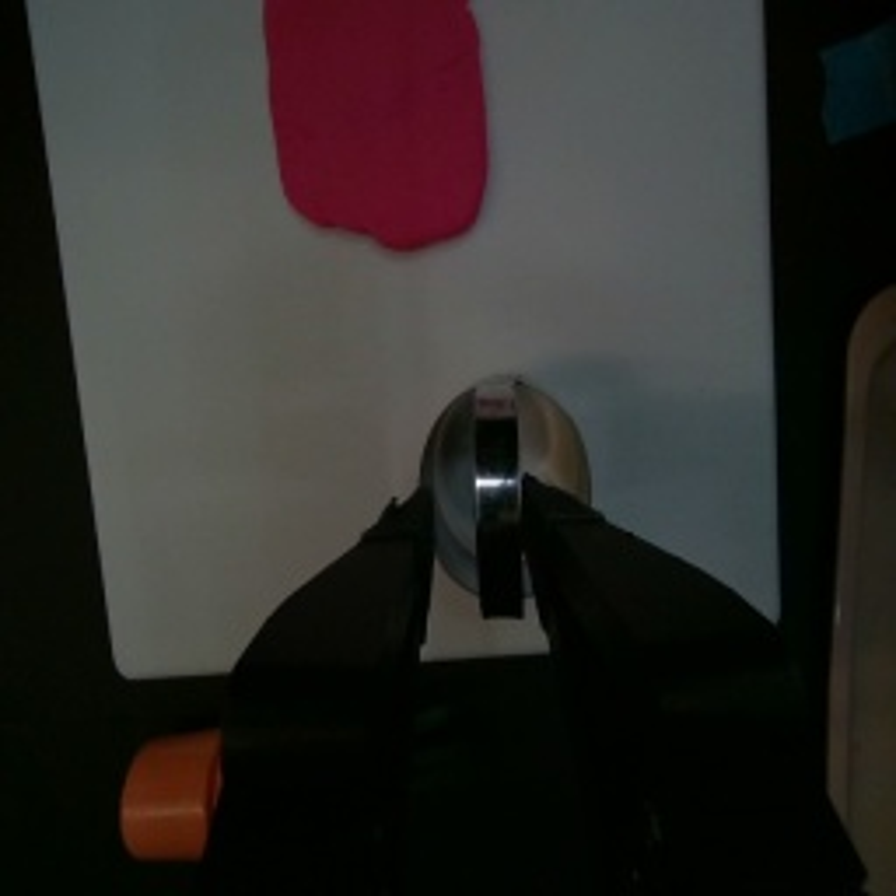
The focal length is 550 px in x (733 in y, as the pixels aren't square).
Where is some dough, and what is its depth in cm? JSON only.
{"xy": [376, 124], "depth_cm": 19.1}
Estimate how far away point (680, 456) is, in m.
0.198
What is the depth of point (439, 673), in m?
0.221
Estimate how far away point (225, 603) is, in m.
0.221
